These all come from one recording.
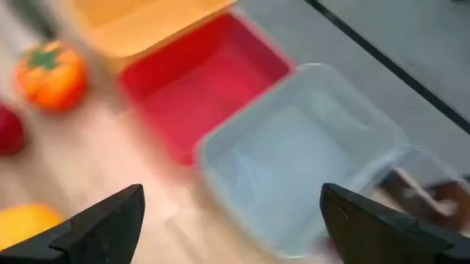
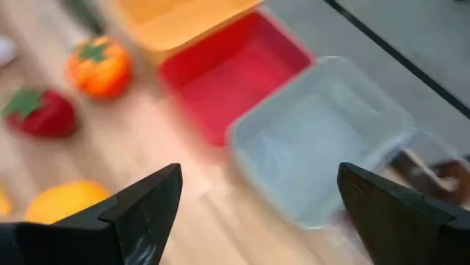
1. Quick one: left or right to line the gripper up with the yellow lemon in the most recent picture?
left
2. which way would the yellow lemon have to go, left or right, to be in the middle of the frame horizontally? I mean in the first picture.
right
